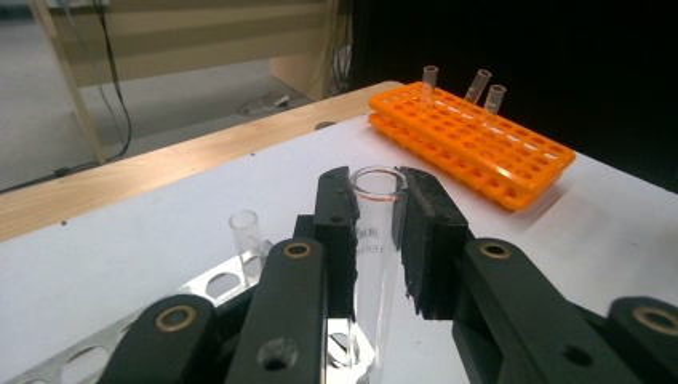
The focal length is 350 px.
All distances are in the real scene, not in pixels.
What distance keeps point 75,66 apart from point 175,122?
0.566 metres

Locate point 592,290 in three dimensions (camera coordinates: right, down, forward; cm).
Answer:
(23.3, 9.1, 31.4)

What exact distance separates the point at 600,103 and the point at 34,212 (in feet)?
3.839

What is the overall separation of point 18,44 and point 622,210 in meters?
3.438

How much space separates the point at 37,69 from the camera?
2.142m

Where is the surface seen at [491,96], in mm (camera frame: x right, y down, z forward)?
(166, -102, 372)

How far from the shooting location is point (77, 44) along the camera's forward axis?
1.178m

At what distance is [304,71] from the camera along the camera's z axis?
201.9cm

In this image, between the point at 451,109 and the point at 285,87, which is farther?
the point at 285,87

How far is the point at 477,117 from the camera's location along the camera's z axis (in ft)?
1.511

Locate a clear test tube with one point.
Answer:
(376,240)

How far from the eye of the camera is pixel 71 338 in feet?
0.769

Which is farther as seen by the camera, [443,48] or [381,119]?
[443,48]

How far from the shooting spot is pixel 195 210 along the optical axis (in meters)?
0.343

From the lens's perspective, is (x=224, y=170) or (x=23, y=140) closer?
(x=224, y=170)

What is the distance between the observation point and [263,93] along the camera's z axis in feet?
6.976

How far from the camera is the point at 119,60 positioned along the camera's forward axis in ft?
4.194

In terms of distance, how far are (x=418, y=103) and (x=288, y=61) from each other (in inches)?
71.40
